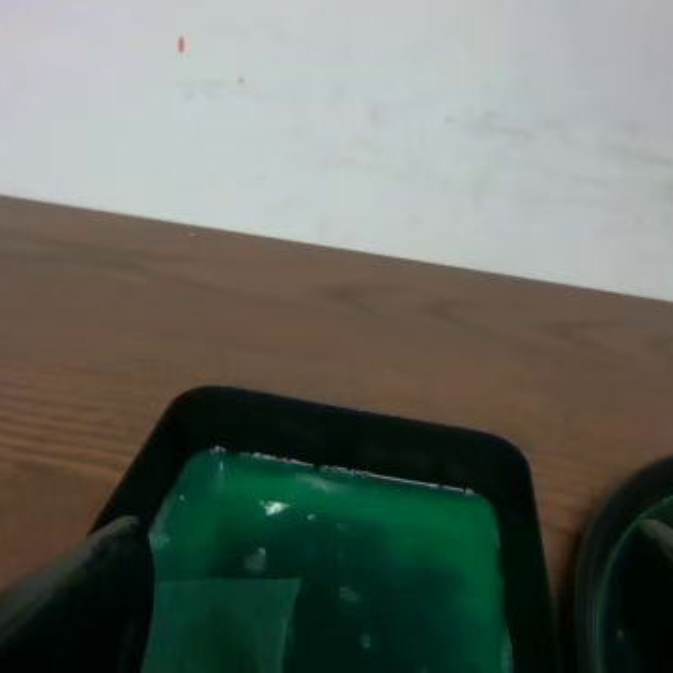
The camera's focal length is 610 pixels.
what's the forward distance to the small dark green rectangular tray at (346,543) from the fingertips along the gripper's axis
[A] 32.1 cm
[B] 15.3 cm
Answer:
[B] 15.3 cm
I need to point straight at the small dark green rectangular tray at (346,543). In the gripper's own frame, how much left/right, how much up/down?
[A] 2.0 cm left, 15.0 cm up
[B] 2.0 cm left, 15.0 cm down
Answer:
[B] 2.0 cm left, 15.0 cm down
